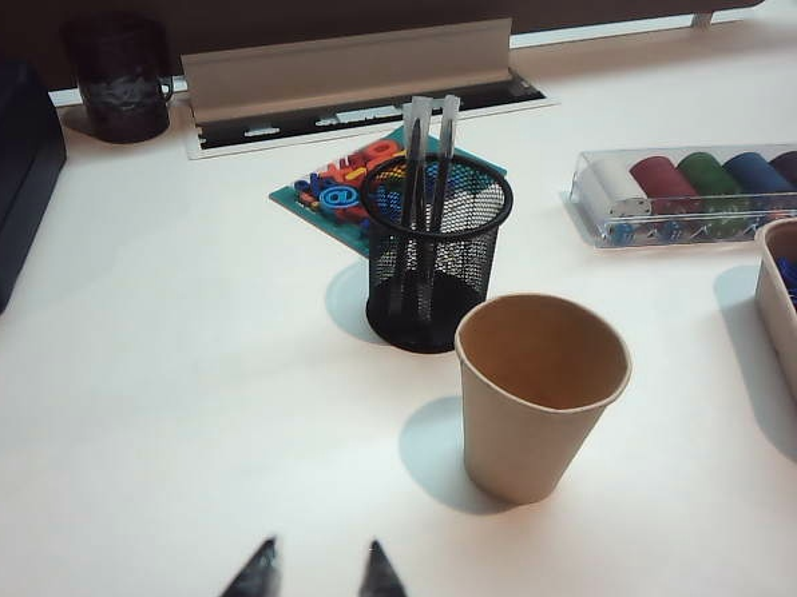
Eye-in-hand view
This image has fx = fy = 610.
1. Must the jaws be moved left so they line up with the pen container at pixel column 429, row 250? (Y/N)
N
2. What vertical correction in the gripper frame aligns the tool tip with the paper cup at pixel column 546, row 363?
down 9.5 cm
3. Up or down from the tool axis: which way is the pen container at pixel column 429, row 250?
down
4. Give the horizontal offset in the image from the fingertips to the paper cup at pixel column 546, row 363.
right 9.4 cm
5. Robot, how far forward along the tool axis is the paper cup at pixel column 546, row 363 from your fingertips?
about 20.5 cm
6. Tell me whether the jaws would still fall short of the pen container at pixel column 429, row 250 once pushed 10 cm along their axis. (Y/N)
Y
